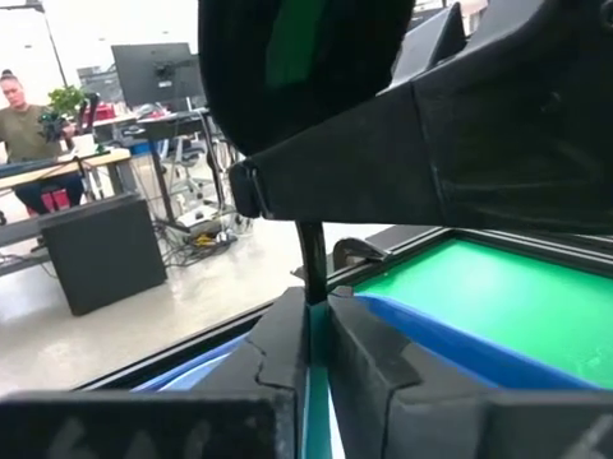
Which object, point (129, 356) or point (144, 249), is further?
point (144, 249)

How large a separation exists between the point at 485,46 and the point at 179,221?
3455 mm

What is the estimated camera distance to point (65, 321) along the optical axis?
2.286 m

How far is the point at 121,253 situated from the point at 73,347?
23.97 inches

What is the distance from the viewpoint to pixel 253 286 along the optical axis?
2.458m

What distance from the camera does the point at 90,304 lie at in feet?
7.688

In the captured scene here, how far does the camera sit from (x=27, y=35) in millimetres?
2984

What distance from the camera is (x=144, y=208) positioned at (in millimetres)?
2461

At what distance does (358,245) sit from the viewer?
0.528 m

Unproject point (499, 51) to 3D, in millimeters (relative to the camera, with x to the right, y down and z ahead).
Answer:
(35, -32, 77)

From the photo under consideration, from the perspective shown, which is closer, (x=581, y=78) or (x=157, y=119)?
(x=581, y=78)

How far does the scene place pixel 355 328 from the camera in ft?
0.259

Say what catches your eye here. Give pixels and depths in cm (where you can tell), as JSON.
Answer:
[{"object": "person", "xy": [10, 121], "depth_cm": 280.8}, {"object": "dark stem", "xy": [309, 260]}]

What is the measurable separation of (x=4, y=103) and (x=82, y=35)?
2.812ft

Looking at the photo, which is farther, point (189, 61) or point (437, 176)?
point (189, 61)

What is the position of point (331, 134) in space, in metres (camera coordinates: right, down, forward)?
(0.005, -0.019, 0.082)

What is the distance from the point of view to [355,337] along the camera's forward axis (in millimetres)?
75

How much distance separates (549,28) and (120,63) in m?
3.392
